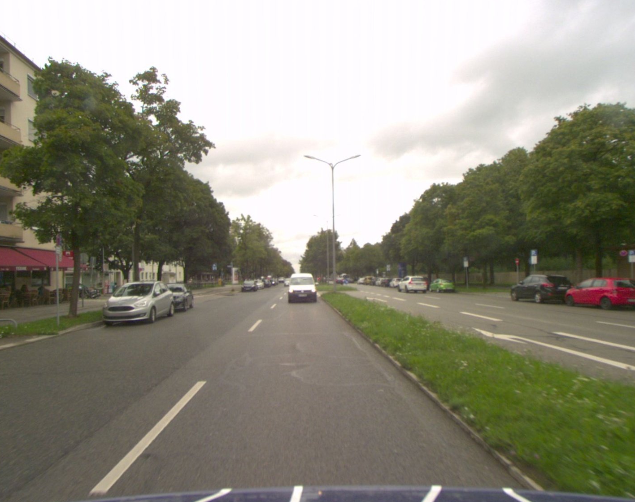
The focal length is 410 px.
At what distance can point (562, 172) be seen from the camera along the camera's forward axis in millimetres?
22489

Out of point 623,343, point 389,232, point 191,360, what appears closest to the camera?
point 191,360

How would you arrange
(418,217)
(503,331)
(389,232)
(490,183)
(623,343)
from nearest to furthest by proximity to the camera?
(623,343), (503,331), (490,183), (418,217), (389,232)

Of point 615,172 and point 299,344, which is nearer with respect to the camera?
point 299,344

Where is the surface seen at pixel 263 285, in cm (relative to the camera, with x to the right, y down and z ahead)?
(-824, 536, 6046)

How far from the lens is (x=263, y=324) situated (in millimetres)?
14350

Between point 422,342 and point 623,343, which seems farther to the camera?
point 623,343

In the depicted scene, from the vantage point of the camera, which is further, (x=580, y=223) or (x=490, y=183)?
(x=490, y=183)

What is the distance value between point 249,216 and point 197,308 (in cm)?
4768

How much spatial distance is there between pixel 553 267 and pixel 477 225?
2154 centimetres

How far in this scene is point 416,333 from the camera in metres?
9.51

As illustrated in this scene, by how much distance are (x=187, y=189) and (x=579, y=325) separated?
1794 centimetres

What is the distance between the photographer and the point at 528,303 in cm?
2534

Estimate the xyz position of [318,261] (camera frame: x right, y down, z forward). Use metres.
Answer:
(-0.12, 1.81, 63.38)

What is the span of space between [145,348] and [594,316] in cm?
1704

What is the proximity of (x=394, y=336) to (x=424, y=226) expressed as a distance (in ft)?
139

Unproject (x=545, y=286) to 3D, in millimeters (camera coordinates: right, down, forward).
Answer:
(12747, 2076, 23510)

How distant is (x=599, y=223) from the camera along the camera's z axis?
23827 millimetres

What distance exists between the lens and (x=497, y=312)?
18.2 m

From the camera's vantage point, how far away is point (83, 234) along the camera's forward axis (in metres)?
14.7

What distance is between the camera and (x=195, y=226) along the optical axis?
1910 inches

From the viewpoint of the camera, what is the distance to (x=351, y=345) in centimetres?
960

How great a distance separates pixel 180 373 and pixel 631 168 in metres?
24.4
